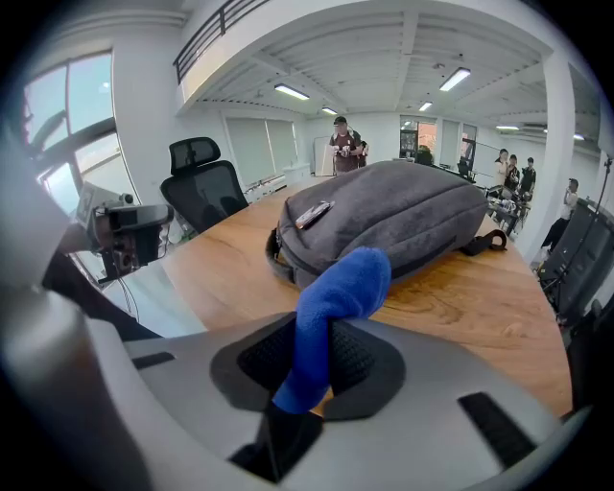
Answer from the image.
Input: Given the blue fleecy cloth at (330, 308) and the point at (209, 173), return the one closer to the camera. Return JSON.
Output: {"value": "blue fleecy cloth at (330, 308)"}
Input: Camera-wise, the point at (248, 283) or the point at (201, 133), which is closer? Return JSON.
Output: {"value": "point at (248, 283)"}
Input: distance camera the point at (284, 121)
Give it in centimetres. Return JSON.
Output: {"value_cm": 446.0}
Input: camera to the point at (294, 142) distance pls
Give it in centimetres. Return JSON.
Output: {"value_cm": 515.2}
Input: depth check: the point at (380, 329) vs the point at (246, 242), which is farther
Return JSON.
Output: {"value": "point at (246, 242)"}
Input: need distance the point at (284, 121) to the point at (209, 173)
Give it in centimetres. Return JSON.
Output: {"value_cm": 545.5}
Input: Based on this photo, what's the distance between the blue fleecy cloth at (330, 308) and the point at (294, 142)? Give it in centimetres. Return JSON.
Output: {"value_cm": 648.3}
